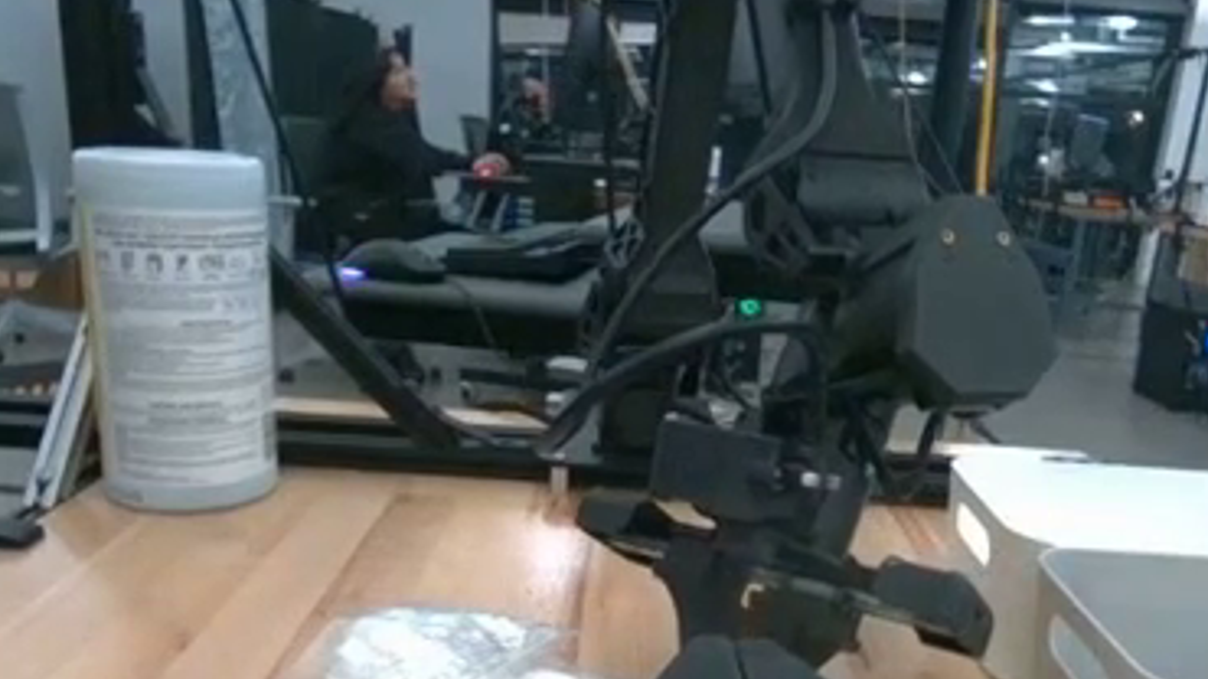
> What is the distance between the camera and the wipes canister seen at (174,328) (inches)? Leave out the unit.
24.0
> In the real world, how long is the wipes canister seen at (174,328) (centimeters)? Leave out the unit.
21.1
